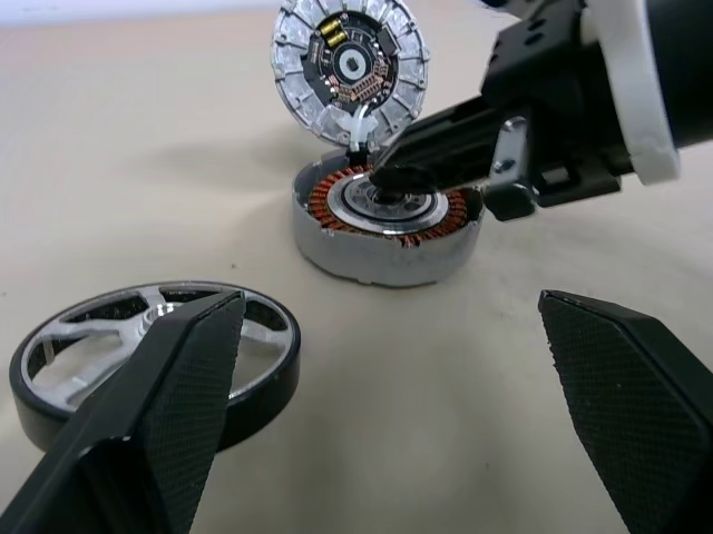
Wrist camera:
real distance the spot at (x=312, y=466) to the spoked rotor located at (x=130, y=330) (cm) = 7.1
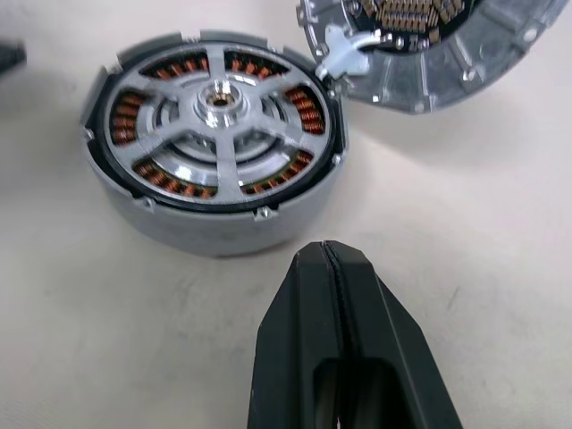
real distance the spoked rotor located at (x=217, y=124) to the motor housing located at (x=192, y=228) (cm) = 3.9
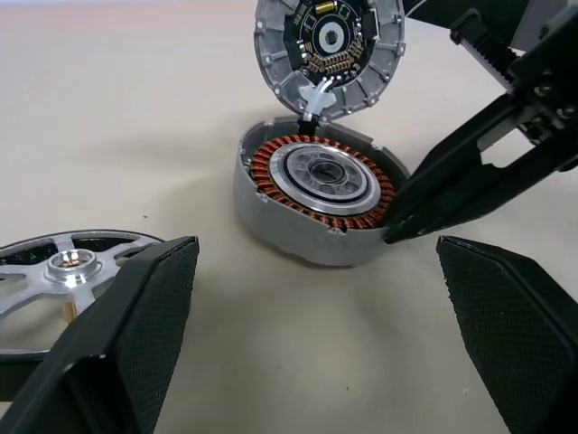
real distance the motor housing located at (x=316, y=202) to the lid located at (x=330, y=53) (cm) = 9.4
